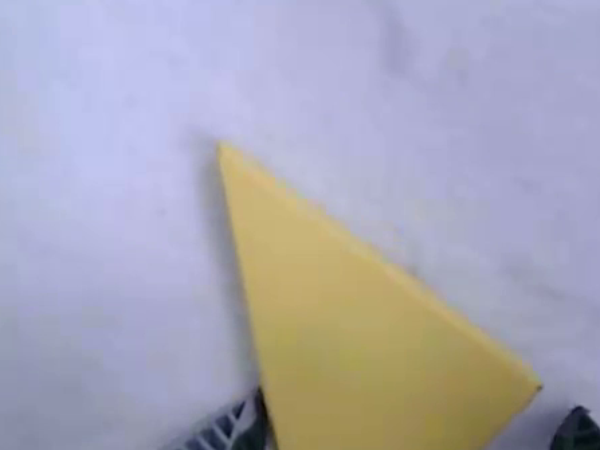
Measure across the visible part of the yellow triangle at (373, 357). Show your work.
Actual size ≈ 4.3 cm
Edges: (262, 380), (484, 335)
Size in pixels = √((484 − 262)² + (380 − 335)²) = 227 px
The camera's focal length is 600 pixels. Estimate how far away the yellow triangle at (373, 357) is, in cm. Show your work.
Distance from the camera = focal length × actual size ÷ size in pixels = 600 × 4.3 ÷ 227 = 11.4 cm
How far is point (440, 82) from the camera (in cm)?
10.3
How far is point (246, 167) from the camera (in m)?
0.107
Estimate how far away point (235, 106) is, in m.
0.106
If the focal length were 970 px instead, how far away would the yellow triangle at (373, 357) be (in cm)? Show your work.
Distance from the camera = focal length × actual size ÷ size in pixels = 970 × 4.3 ÷ 227 = 18.4 cm
